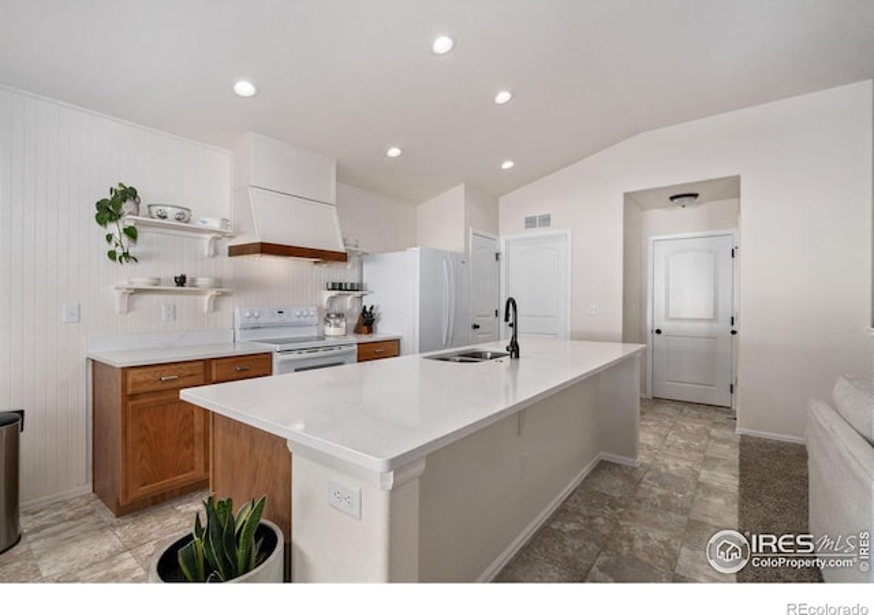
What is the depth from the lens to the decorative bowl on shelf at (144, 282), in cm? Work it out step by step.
Opposite edges: (128, 281), (161, 281)
Actual size parallel to the image plane ≈ 20.4 cm
Size in the image = 161 - 128 = 33 px
Focal length ≈ 420 px
Depth = focal length * actual size / size in the image = 420 * 20.4 / 33 = 259.6 cm
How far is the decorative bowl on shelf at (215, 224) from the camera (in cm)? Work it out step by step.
Opposite edges: (197, 220), (230, 225)
Actual size parallel to the image plane ≈ 23.3 cm
Size in the image = sqrt((230 - 197)^2 + (225 - 220)^2) = 33 px
Depth = focal length * actual size / size in the image = 420 * 23.3 / 33 = 296.5 cm
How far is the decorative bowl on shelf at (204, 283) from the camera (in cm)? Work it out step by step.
Opposite edges: (191, 282), (221, 283)
Actual size parallel to the image plane ≈ 21.0 cm
Size in the image = sqrt((221 - 191)^2 + (283 - 282)^2) = 30 px
Depth = focal length * actual size / size in the image = 420 * 21.0 / 30 = 294.0 cm
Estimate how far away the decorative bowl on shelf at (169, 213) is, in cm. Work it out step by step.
Opposite edges: (147, 210), (192, 215)
Actual size parallel to the image plane ≈ 28.8 cm
Size in the image = sqrt((192 - 147)^2 + (215 - 210)^2) = 45 px
Depth = focal length * actual size / size in the image = 420 * 28.8 / 45 = 268.8 cm
